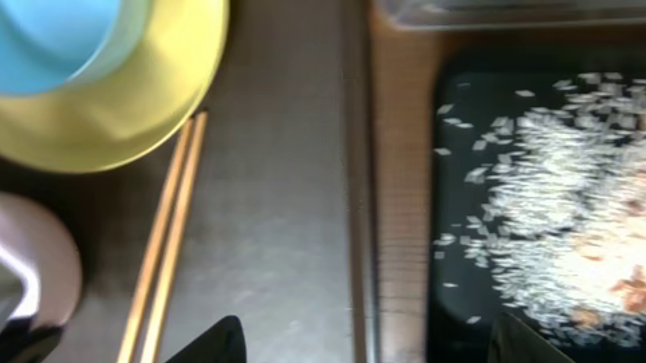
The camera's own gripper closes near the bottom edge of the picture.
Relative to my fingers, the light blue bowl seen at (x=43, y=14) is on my left.
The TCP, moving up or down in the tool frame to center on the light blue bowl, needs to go 6.2 cm up.
